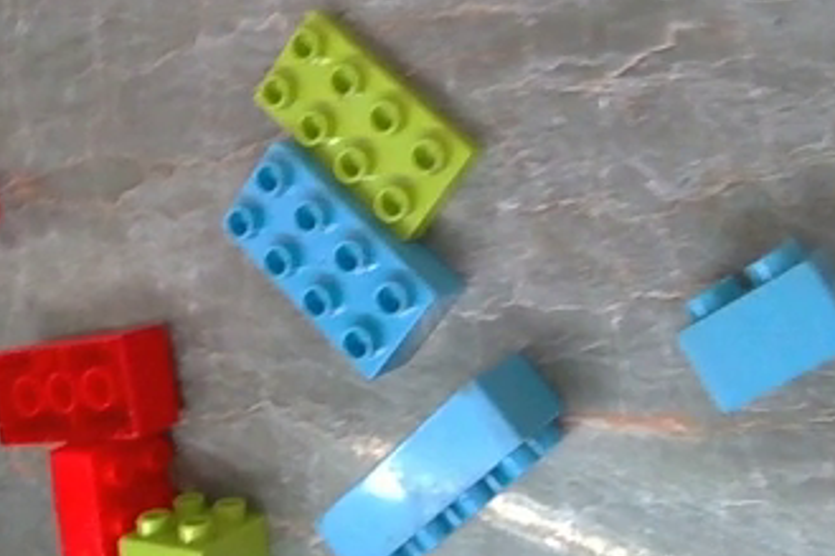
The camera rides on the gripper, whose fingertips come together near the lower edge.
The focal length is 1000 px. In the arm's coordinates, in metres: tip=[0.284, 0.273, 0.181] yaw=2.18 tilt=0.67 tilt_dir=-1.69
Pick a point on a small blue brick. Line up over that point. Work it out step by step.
Small blue brick: at (371, 290)
Where the gripper would land: (711, 333)
Gap right in the picture ~ -0.088 m
Gap up in the picture ~ 0.002 m
Picture right, in the arm's axes = (cos(yaw), sin(yaw)) = (cos(2.18), sin(2.18)) = (-0.572, 0.820)
Picture up, in the arm's axes = (-sin(yaw), cos(yaw)) = (-0.820, -0.572)
Move = gap right * picture right + gap up * picture up = -0.088 * (-0.572, 0.820) + 0.002 * (-0.820, -0.572) = (0.049, -0.073) m
Goal = tip + move = (0.284, 0.273) + (0.049, -0.073) = (0.333, 0.200) m
Length of the move = sqrt(0.049**2 + (-0.073)**2) = 0.088 m
Lined up before the move (within 0.02 m)? 0.088 >= 0.02, so no
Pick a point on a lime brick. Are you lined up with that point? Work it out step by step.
Lime brick: at (333, 97)
Where the gripper would land: (711, 333)
Gap right in the picture ~ -0.106 m
Gap up in the picture ~ 0.053 m
Picture right, in the arm's axes = (cos(yaw), sin(yaw)) = (cos(2.18), sin(2.18)) = (-0.572, 0.820)
Picture up, in the arm's axes = (-sin(yaw), cos(yaw)) = (-0.820, -0.572)
Move = gap right * picture right + gap up * picture up = -0.106 * (-0.572, 0.820) + 0.053 * (-0.820, -0.572) = (0.017, -0.117) m
Goal = tip + move = (0.284, 0.273) + (0.017, -0.117) = (0.301, 0.156) m
Length of the move = sqrt(0.017**2 + (-0.117)**2) = 0.118 m
Lined up (within 0.02 m)? 0.118 >= 0.02, so no
